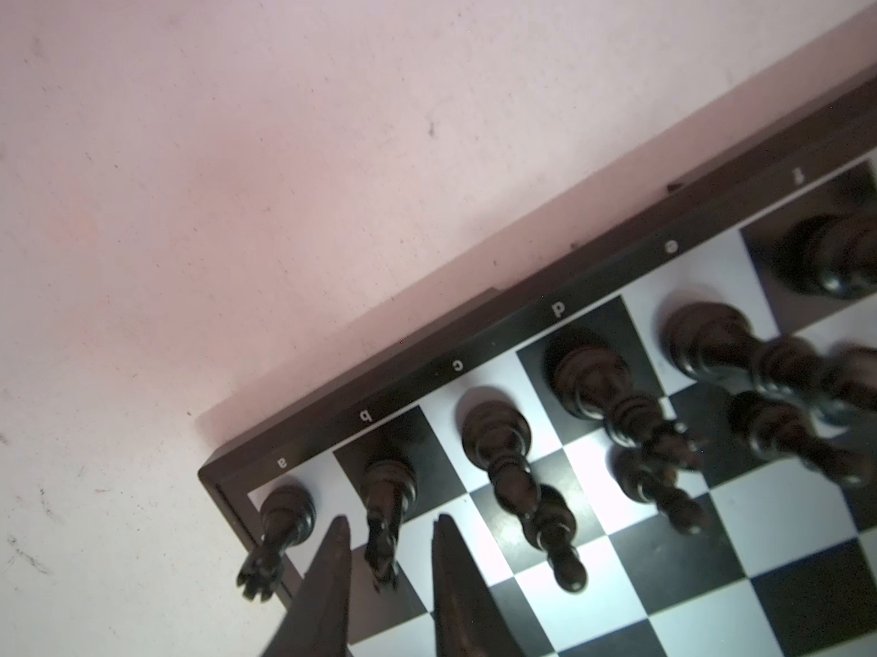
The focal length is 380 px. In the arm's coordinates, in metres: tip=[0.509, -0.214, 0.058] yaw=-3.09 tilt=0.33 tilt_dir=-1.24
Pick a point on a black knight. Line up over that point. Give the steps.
Black knight: at (388, 503)
Where the gripper would land: (383, 544)
Error right in the picture ≈ 0.001 m
Error up in the picture ≈ 0.005 m
Picture right, in the arm's axes = (cos(yaw), sin(yaw)) = (cos(-3.09), sin(-3.09)) = (-0.999, -0.052)
Picture up, in the arm's axes = (-sin(yaw), cos(yaw)) = (0.052, -0.999)
Move = error right * picture right + error up * picture up = 0.001 * (-0.999, -0.052) + 0.005 * (0.052, -0.999) = (-0.001, -0.005) m
Goal = tip + move = (0.509, -0.214) + (-0.001, -0.005) = (0.508, -0.219) m
Length of the move = sqrt((-0.001)^2 + (-0.005)^2) = 0.005 m
Lined up before moving (within 0.02 m)? 0.005 < 0.02, so yes
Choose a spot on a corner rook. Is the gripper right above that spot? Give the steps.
Corner rook: at (285, 516)
Where the gripper would land: (383, 544)
Error right in the picture ≈ -0.031 m
Error up in the picture ≈ -0.005 m, after correcting for the viewing angle (in raw pixels, the point is above the landing spot)
Picture right, in the arm's axes = (cos(yaw), sin(yaw)) = (cos(-3.09), sin(-3.09)) = (-0.999, -0.052)
Picture up, in the arm's axes = (-sin(yaw), cos(yaw)) = (0.052, -0.999)
Move = error right * picture right + error up * picture up = -0.031 * (-0.999, -0.052) + (-0.005) * (0.052, -0.999) = (0.031, 0.007) m
Goal = tip + move = (0.509, -0.214) + (0.031, 0.007) = (0.540, -0.207) m
Length of the move = sqrt(0.031^2 + 0.007^2) = 0.032 m
Lined up (within 0.02 m)? 0.032 >= 0.02, so no
